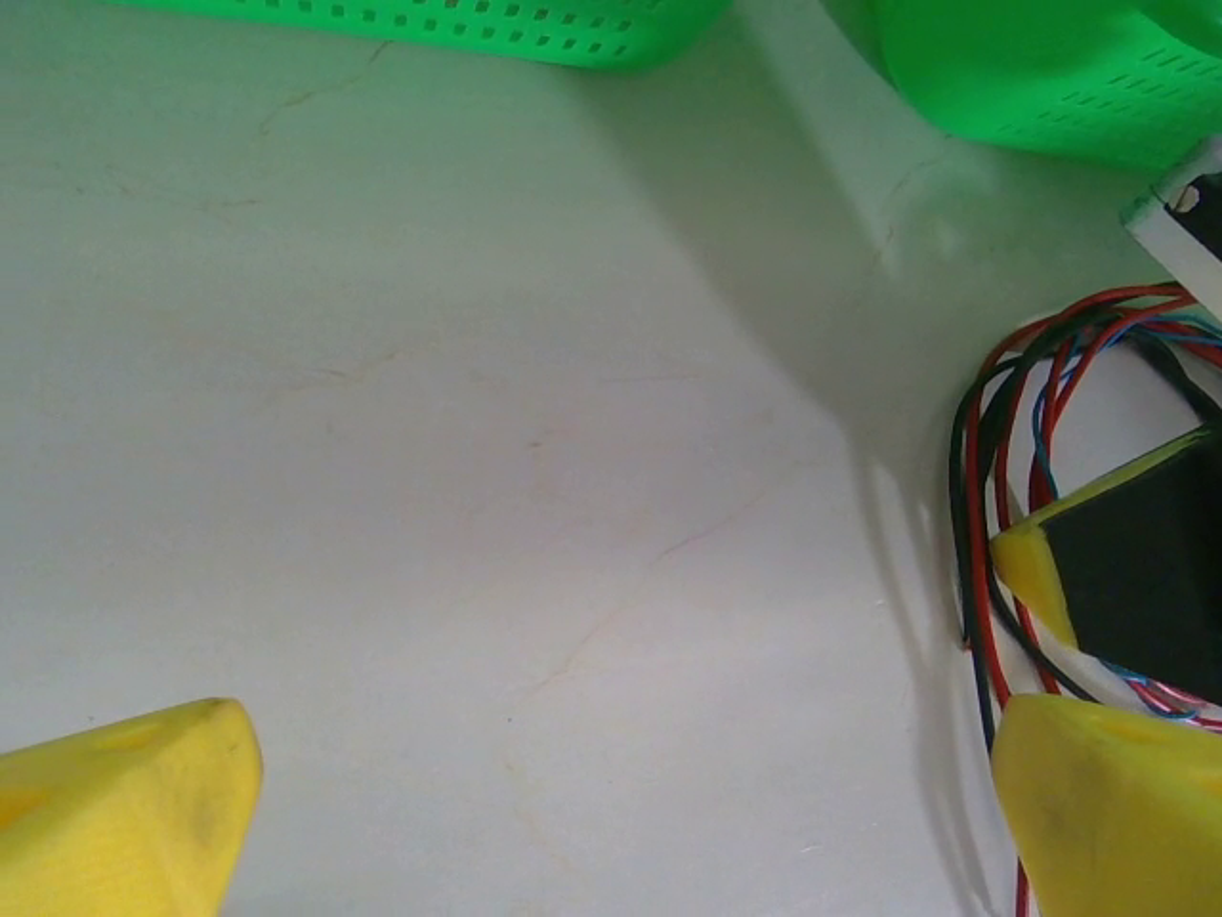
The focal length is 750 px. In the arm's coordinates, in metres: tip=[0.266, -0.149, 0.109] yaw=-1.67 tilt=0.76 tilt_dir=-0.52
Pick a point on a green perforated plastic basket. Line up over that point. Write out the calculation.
Green perforated plastic basket: at (1114, 81)
Spot straight below the gripper: (485, 689)
Offset right in the image ≈ 0.165 m
Offset up in the image ≈ 0.164 m
Image right, in the arm's axes = (cos(yaw), sin(yaw)) = (cos(-1.67), sin(-1.67)) = (-0.099, -0.995)
Image up, in the arm's axes = (-sin(yaw), cos(yaw)) = (0.995, -0.099)
Move = offset right × image right + offset up × image up = 0.165 × (-0.099, -0.995) + 0.164 × (0.995, -0.099) = (0.147, -0.180) m
Goal = tip + move = (0.266, -0.149) + (0.147, -0.180) = (0.413, -0.329) m
Distance to move = √(0.147² + (-0.180)²) = 0.232 m
Lined up already (within 0.02 m)? 0.232 ≥ 0.02, so no
